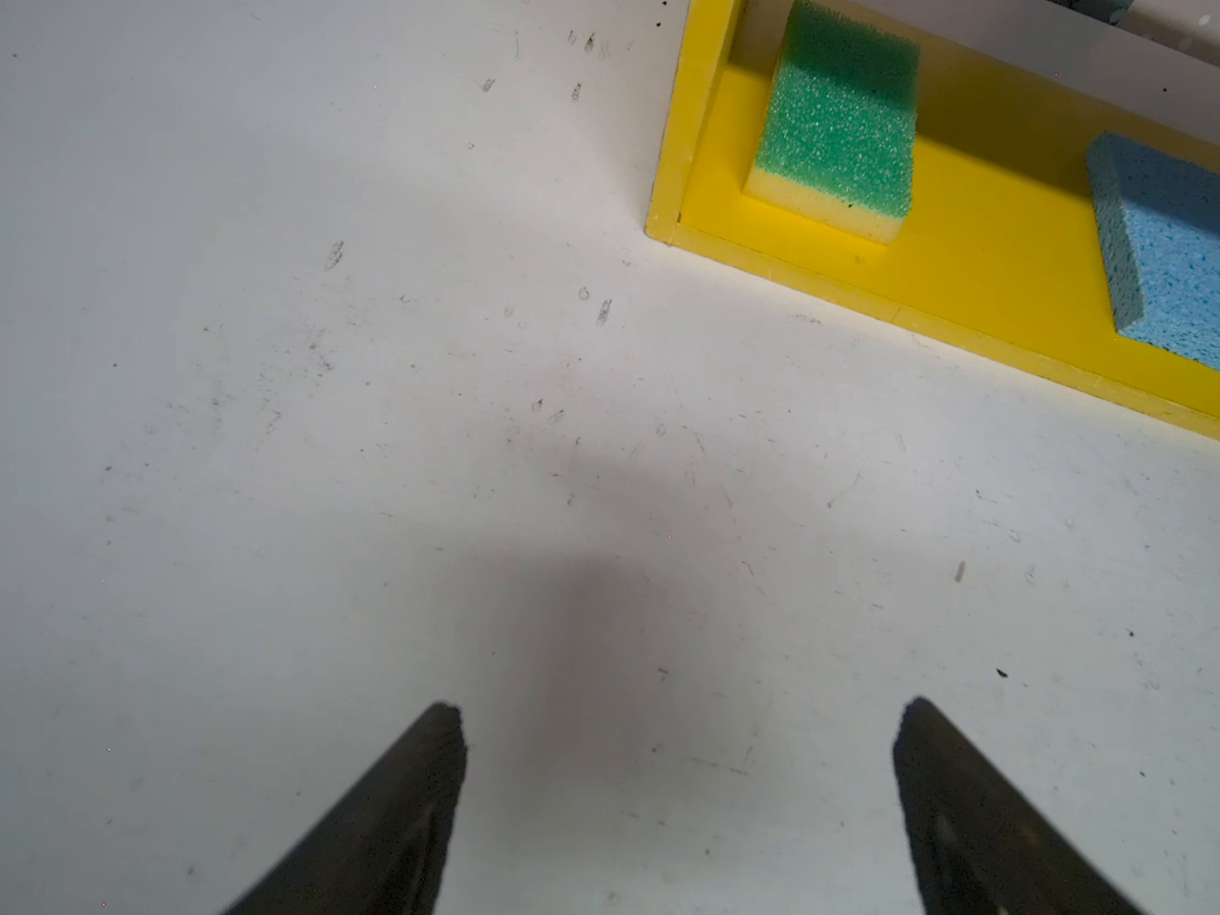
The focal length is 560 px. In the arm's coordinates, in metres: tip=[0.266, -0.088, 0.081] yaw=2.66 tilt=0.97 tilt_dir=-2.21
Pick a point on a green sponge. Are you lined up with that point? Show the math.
Green sponge: at (831, 167)
Going straight down, the gripper lands at: (619, 721)
Offset right in the image ≈ 0.075 m
Offset up in the image ≈ 0.189 m
Image right, in the arm's axes = (cos(yaw), sin(yaw)) = (cos(2.66), sin(2.66)) = (-0.886, 0.463)
Image up, in the arm's axes = (-sin(yaw), cos(yaw)) = (-0.463, -0.886)
Move = offset right × image right + offset up × image up = 0.075 × (-0.886, 0.463) + 0.189 × (-0.463, -0.886) = (-0.154, -0.133) m
New position = tip + move = (0.266, -0.088) + (-0.154, -0.133) = (0.112, -0.221) m
Distance to move = √((-0.154)² + (-0.133)²) = 0.203 m
Lined up (within 0.02 m)? 0.203 ≥ 0.02, so no
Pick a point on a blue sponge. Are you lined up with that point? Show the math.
Blue sponge: at (1190, 288)
Going straight down, the gripper lands at: (619, 721)
Offset right in the image ≈ 0.247 m
Offset up in the image ≈ 0.161 m
Image right, in the arm's axes = (cos(yaw), sin(yaw)) = (cos(2.66), sin(2.66)) = (-0.886, 0.463)
Image up, in the arm's axes = (-sin(yaw), cos(yaw)) = (-0.463, -0.886)
Move = offset right × image right + offset up × image up = 0.247 × (-0.886, 0.463) + 0.161 × (-0.463, -0.886) = (-0.293, -0.028) m
New position = tip + move = (0.266, -0.088) + (-0.293, -0.028) = (-0.027, -0.116) m
Distance to move = √((-0.293)² + (-0.028)²) = 0.294 m
Lined up (within 0.02 m)? 0.294 ≥ 0.02, so no
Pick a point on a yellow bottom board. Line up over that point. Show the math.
Yellow bottom board: at (986, 278)
Going straight down, the gripper lands at: (619, 721)
Offset right in the image ≈ 0.155 m
Offset up in the image ≈ 0.163 m
Image right, in the arm's axes = (cos(yaw), sin(yaw)) = (cos(2.66), sin(2.66)) = (-0.886, 0.463)
Image up, in the arm's axes = (-sin(yaw), cos(yaw)) = (-0.463, -0.886)
Move = offset right × image right + offset up × image up = 0.155 × (-0.886, 0.463) + 0.163 × (-0.463, -0.886) = (-0.213, -0.073) m
New position = tip + move = (0.266, -0.088) + (-0.213, -0.073) = (0.053, -0.161) m
Distance to move = √((-0.213)² + (-0.073)²) = 0.225 m
Lined up before moving (within 0.02 m)? 0.225 ≥ 0.02, so no
